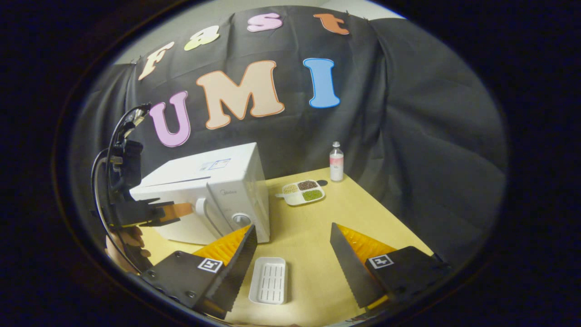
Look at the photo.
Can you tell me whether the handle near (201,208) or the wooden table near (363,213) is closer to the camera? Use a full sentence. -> Of the handle near (201,208) and the wooden table near (363,213), the lower depth value goes to the handle.
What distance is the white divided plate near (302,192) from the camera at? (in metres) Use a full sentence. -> The white divided plate near (302,192) lies at roughly 0.573 metres from the camera.
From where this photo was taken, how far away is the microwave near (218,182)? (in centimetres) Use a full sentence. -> Measured from the camera, the microwave near (218,182) is 25.7 centimetres away.
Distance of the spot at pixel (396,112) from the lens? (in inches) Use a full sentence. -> The spot at pixel (396,112) has a depth from the camera of 22.7 inches.
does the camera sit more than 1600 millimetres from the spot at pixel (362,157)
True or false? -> false
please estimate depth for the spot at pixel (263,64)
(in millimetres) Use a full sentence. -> The depth of the spot at pixel (263,64) is 468 millimetres.
